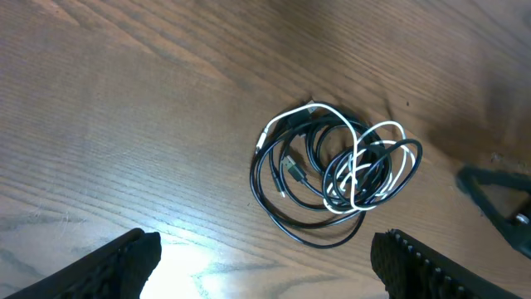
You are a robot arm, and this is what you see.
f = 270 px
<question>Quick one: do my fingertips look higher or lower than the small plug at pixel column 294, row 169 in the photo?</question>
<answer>lower</answer>
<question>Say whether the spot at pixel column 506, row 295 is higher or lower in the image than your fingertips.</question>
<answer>lower</answer>
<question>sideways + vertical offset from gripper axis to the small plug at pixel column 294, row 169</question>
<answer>right: 3.2 centimetres and down: 8.8 centimetres</answer>
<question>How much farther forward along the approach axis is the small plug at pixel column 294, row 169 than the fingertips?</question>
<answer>~20.6 centimetres</answer>
